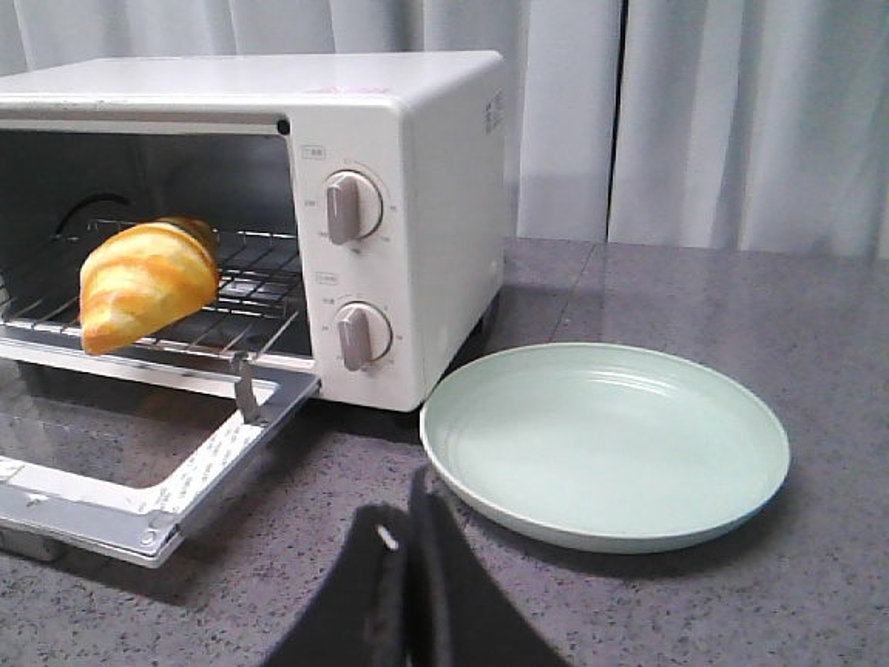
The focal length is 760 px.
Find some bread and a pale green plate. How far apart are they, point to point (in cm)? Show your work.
Bread: at (150, 277), depth ≈ 44.1 cm
Pale green plate: at (608, 448), depth ≈ 44.3 cm
Difference in the image plane ≈ 28.4 cm
Depth difference = 44.3 - 44.1 = 0.2 cm
Straight-line distance = √(difference in the image plane² + depth difference²) = √(28.4² + 0.2²) = 28.4 cm
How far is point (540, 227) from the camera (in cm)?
79.3
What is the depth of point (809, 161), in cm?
68.1
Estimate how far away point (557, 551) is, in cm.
37.6
